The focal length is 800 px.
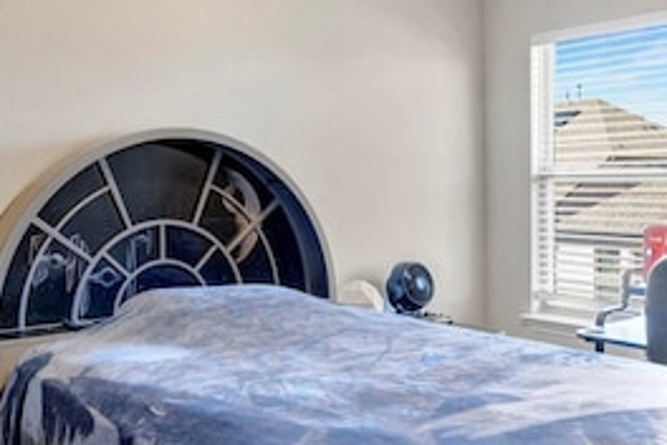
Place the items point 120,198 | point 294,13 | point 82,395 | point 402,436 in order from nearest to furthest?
point 402,436
point 82,395
point 120,198
point 294,13

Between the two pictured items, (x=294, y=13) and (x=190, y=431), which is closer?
(x=190, y=431)

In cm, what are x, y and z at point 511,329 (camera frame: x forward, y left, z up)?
(454, -99, -60)

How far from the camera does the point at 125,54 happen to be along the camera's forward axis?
3203 millimetres

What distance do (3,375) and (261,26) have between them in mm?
1880

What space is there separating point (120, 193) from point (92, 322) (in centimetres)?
52

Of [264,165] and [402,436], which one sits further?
[264,165]

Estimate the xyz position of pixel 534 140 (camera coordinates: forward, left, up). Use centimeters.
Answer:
(441, -109, 45)

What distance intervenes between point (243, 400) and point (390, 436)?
45 centimetres

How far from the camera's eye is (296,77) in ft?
12.4

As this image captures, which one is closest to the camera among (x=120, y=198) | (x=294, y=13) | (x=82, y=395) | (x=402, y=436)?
(x=402, y=436)

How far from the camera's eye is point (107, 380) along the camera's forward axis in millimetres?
2231

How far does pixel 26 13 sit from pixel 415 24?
82.2 inches

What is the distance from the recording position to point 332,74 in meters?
3.93

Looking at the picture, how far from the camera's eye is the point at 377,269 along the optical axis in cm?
414

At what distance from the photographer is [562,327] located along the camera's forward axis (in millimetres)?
4249

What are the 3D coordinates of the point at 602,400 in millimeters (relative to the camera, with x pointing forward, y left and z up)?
(1959, -645, -429)

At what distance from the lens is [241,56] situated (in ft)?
11.7

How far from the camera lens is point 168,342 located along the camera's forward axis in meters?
2.67

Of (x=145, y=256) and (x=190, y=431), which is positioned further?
(x=145, y=256)

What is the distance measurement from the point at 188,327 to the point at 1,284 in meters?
0.69

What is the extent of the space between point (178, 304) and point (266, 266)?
792 mm

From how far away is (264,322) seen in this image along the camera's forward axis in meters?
2.81
